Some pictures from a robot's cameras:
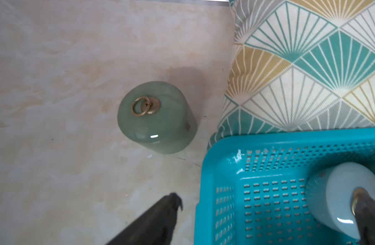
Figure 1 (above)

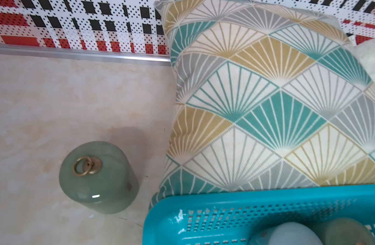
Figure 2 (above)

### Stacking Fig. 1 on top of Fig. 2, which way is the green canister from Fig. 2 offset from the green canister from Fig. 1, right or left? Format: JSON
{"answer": "left"}

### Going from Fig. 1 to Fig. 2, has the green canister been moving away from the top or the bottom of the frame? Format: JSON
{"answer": "the top"}

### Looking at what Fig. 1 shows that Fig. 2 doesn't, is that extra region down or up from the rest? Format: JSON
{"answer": "down"}

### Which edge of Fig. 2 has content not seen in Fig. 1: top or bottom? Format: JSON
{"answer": "top"}

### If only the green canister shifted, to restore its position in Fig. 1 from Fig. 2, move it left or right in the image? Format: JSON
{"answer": "right"}

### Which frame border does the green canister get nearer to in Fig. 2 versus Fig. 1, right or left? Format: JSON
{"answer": "left"}

